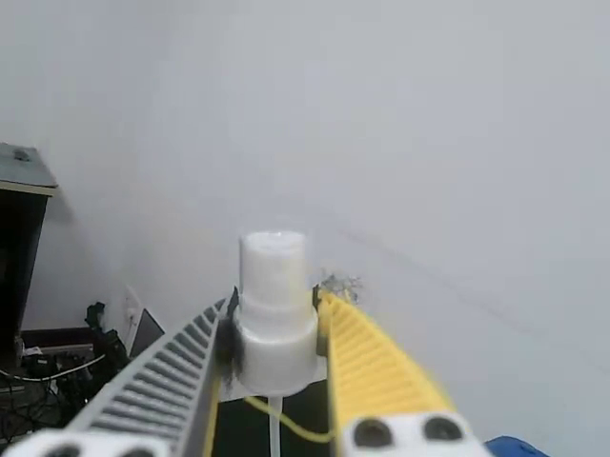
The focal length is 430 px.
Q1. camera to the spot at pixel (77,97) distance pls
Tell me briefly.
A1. Approximately 87.9cm.

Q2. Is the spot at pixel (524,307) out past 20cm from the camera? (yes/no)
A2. yes

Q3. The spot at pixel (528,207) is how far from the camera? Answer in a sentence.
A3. Its depth is about 37.5cm.

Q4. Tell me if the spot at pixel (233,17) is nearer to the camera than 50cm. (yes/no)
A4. no

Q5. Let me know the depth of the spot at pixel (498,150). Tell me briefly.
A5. Estimated at 39.2cm.

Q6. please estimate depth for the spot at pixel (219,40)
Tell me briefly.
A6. 64.1cm, roughly.

